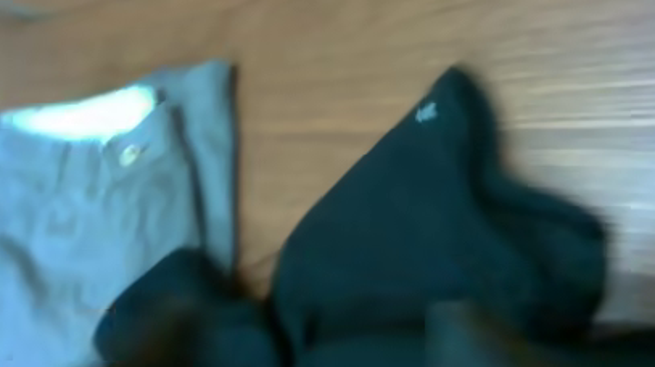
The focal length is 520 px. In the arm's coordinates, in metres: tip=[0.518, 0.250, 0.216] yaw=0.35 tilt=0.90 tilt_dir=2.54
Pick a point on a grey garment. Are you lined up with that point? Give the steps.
Grey garment: pixel (94, 206)
Spot straight below the gripper: (568, 294)
Gap right in the picture ≈ -0.361 m
Gap up in the picture ≈ 0.064 m
Picture right, in the arm's axes = (cos(yaw), sin(yaw)) = (cos(0.35), sin(0.35)) = (0.939, 0.343)
Picture up, in the arm's axes = (-sin(yaw), cos(yaw)) = (-0.343, 0.939)
Move = gap right × picture right + gap up × picture up = -0.361 × (0.939, 0.343) + 0.064 × (-0.343, 0.939) = (-0.361, -0.064) m
Goal = tip + move = (0.518, 0.250) + (-0.361, -0.064) = (0.157, 0.186) m
Distance to move = √((-0.361)² + (-0.064)²) = 0.367 m
Lined up (within 0.02 m)? 0.367 ≥ 0.02, so no
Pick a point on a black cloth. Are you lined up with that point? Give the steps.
Black cloth: pixel (427, 234)
Spot straight below the gripper: (568, 294)
Gap right in the picture ≈ -0.072 m
Gap up in the picture ≈ 0.033 m
Picture right, in the arm's axes = (cos(yaw), sin(yaw)) = (cos(0.35), sin(0.35)) = (0.939, 0.343)
Picture up, in the arm's axes = (-sin(yaw), cos(yaw)) = (-0.343, 0.939)
Move = gap right × picture right + gap up × picture up = -0.072 × (0.939, 0.343) + 0.033 × (-0.343, 0.939) = (-0.079, 0.006) m
Goal = tip + move = (0.518, 0.250) + (-0.079, 0.006) = (0.439, 0.256) m
Distance to move = √((-0.079)² + 0.006²) = 0.079 m
Lined up (within 0.02 m)? 0.079 ≥ 0.02, so no
